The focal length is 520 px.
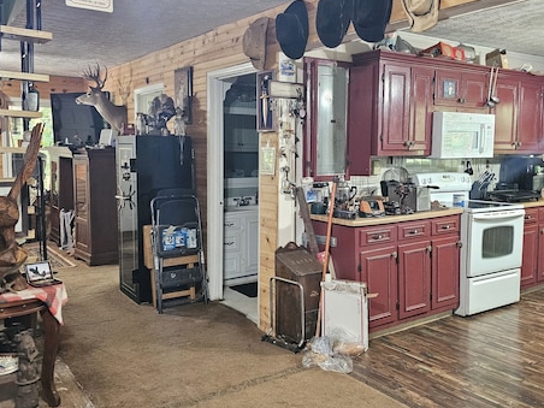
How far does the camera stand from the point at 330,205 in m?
3.89

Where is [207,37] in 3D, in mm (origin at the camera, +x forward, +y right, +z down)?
(4923, -602, -1569)

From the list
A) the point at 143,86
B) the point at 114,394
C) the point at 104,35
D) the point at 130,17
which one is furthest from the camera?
the point at 143,86

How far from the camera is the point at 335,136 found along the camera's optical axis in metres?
4.21

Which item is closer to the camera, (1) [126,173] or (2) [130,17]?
(2) [130,17]

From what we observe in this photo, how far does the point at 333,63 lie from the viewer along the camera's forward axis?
413cm

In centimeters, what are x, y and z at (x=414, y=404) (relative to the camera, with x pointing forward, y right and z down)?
(295, 82, 115)

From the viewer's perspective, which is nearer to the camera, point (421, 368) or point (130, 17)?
point (421, 368)

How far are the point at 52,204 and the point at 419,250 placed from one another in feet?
19.1

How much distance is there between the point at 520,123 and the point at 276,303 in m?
3.28

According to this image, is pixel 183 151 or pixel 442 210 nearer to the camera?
pixel 442 210

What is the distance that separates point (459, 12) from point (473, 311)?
2797 mm

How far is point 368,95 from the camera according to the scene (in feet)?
13.5

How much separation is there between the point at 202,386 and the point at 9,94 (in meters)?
6.55

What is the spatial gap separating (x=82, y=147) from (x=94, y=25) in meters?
2.36

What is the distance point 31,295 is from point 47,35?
146 centimetres

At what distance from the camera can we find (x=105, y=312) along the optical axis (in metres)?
4.82

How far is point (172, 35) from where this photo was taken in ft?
16.6

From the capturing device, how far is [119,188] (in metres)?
5.36

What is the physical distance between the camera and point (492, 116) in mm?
4801

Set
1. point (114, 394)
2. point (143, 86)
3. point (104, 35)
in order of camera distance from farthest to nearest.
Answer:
1. point (143, 86)
2. point (104, 35)
3. point (114, 394)

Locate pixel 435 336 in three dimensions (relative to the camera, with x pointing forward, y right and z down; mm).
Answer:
(4028, 1286, 1043)

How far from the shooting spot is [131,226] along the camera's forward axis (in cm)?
515
